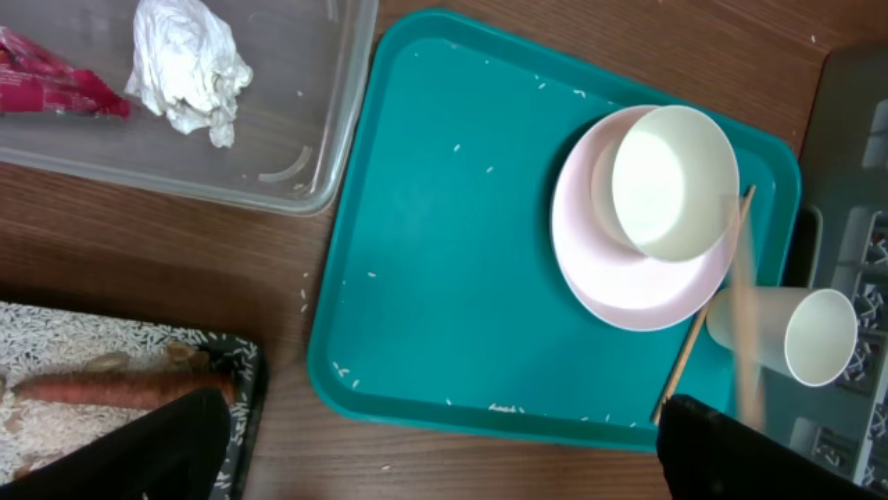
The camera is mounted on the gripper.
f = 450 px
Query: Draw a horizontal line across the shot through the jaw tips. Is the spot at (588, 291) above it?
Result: Yes.
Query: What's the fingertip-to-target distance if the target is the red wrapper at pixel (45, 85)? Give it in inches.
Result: The distance from the fingertips to the red wrapper at pixel (45, 85) is 11.7 inches.
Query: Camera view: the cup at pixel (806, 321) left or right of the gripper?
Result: Horizontally, the cup at pixel (806, 321) is offset from the gripper to the right.
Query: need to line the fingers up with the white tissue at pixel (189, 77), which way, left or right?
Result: In the photo, the white tissue at pixel (189, 77) is found to the left of the gripper.
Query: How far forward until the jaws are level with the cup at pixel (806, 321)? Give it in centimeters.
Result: Looking down the gripper's axis, the fingertips are behind the cup at pixel (806, 321) by 23.4 centimeters.
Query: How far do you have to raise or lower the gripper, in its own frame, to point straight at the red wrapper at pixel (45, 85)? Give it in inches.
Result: For the arm to point straight at the red wrapper at pixel (45, 85), its up/down shift in the gripper's frame is 1.8 inches up.
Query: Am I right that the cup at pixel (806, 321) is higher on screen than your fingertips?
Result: Yes.
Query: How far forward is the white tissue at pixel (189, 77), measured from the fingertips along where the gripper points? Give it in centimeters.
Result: The approach depth from the fingertips to the white tissue at pixel (189, 77) is about 20.3 centimeters.
